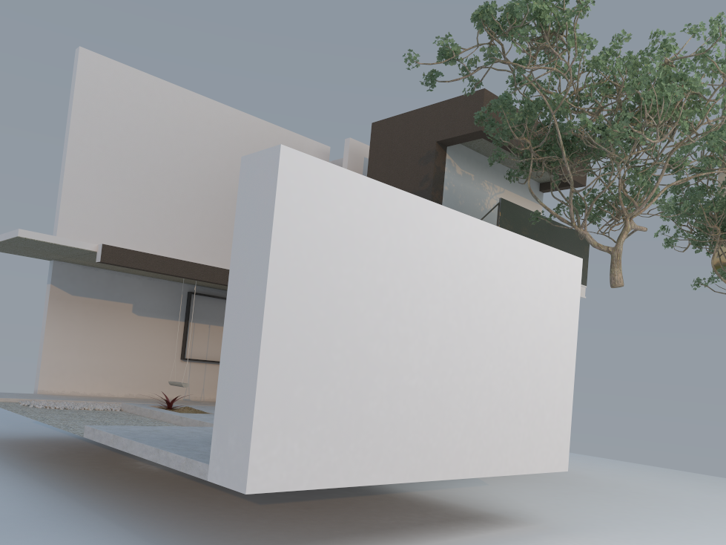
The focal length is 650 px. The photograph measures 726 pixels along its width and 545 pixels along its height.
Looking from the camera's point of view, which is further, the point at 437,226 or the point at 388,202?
the point at 437,226

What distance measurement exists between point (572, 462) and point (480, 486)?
5.28m

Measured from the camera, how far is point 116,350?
11.3 metres

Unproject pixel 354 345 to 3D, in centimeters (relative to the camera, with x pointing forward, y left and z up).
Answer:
(492, 7, -55)

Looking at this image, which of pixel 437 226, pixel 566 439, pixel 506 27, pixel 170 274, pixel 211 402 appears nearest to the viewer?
pixel 437 226

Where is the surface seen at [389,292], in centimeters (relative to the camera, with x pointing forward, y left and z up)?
(522, -21, -16)

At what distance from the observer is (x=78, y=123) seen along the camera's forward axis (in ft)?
36.6

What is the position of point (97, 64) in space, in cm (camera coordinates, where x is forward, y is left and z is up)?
(1147, 452, 351)

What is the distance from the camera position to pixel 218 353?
1271cm

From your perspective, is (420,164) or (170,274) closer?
(170,274)

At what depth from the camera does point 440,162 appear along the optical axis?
477 inches

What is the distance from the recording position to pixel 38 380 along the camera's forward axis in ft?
34.2

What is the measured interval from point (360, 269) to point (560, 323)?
2.98 metres

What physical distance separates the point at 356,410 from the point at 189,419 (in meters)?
3.79

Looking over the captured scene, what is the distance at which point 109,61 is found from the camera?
11622 millimetres

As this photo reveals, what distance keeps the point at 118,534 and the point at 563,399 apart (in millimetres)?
4616

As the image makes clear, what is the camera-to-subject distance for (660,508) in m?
8.92

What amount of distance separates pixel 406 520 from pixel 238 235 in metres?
3.72

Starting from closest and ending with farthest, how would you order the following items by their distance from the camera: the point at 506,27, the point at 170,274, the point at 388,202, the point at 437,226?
the point at 388,202
the point at 437,226
the point at 506,27
the point at 170,274

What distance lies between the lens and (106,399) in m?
10.6

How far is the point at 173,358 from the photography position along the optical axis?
12.1 m

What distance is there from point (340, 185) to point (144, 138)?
26.9 feet

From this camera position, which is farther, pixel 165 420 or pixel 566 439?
pixel 165 420
